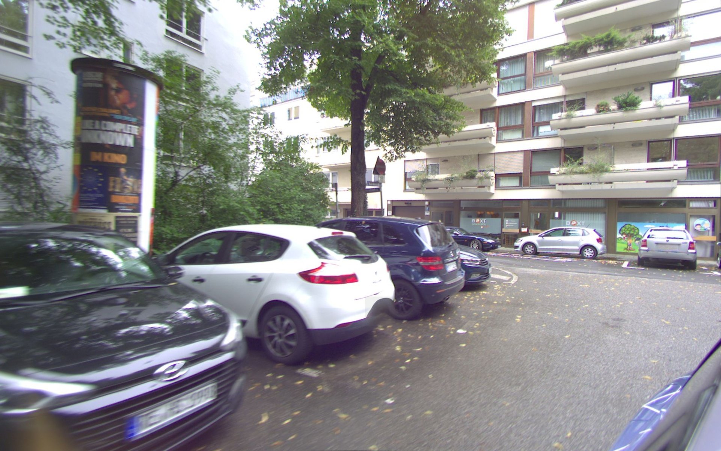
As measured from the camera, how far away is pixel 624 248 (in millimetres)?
18824

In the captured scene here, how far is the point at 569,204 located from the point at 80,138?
71.0 ft

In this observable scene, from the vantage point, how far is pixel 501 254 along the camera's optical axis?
661 inches

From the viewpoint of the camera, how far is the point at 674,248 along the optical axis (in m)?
13.0

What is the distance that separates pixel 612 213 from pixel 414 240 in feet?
59.3

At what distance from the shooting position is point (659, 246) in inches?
524

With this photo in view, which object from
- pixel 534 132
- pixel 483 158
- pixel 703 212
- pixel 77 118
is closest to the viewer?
pixel 77 118

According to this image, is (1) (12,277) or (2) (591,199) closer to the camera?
(1) (12,277)

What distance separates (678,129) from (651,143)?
11.7 ft

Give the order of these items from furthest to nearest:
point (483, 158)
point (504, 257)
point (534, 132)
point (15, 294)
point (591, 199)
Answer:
point (483, 158), point (534, 132), point (591, 199), point (504, 257), point (15, 294)

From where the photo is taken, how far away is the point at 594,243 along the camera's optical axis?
16858 millimetres

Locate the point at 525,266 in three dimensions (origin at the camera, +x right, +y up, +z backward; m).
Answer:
(5.66, -1.45, -12.39)

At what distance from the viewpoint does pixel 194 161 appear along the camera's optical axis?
11.9 m

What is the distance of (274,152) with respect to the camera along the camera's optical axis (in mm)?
13938

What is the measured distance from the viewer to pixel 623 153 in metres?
18.8

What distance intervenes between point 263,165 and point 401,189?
15914mm

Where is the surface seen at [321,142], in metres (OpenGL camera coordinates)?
(-1.38, 3.05, -15.10)

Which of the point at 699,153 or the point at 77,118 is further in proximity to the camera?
the point at 699,153

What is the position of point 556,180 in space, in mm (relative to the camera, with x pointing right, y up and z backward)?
(10407, 2000, -19349)

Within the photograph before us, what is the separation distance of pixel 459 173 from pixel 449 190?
3.73ft

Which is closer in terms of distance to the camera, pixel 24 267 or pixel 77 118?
pixel 24 267

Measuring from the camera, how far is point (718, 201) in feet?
55.1

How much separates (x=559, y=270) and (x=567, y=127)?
35.5 ft
